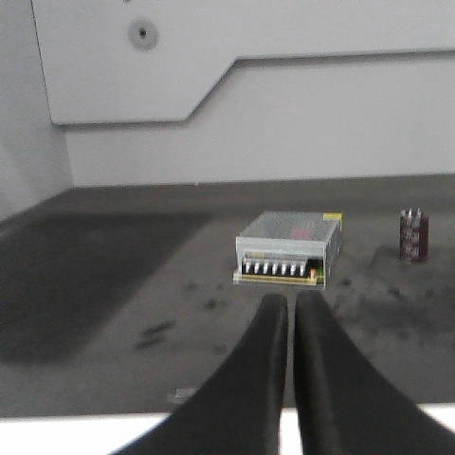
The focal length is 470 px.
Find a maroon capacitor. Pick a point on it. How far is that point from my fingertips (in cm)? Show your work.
Where the fingertips would meet: at (292, 324), depth: about 12.0 cm
Maroon capacitor: at (413, 220), depth: about 50.1 cm
Ahead = object depth - fingertip depth = 50.1 - 12.0 = 38.1 cm
Right of the fingertips: about 13.0 cm
Down from the fingertips: about -1.6 cm
Distance = sqrt(ahead^2 + right^2 + down^2) = sqrt(38.1^2 + 13.0^2 + (-1.6)^2) = 40.3 cm
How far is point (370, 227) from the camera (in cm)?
64.1
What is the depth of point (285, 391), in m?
0.10
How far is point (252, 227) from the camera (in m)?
0.53
